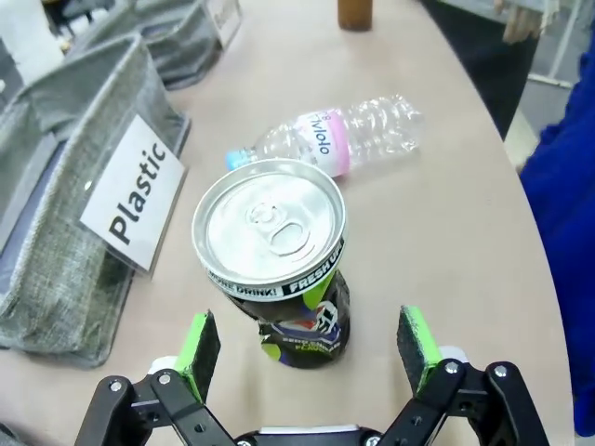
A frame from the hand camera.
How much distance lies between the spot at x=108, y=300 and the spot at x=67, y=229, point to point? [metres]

0.068 metres.

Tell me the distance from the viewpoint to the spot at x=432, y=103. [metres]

0.342 metres.

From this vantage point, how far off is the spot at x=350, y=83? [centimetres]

37.0 centimetres.

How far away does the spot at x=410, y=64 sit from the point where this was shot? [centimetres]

39.2 centimetres.

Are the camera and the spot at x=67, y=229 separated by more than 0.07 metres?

Yes.

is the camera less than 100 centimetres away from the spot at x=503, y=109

Yes.

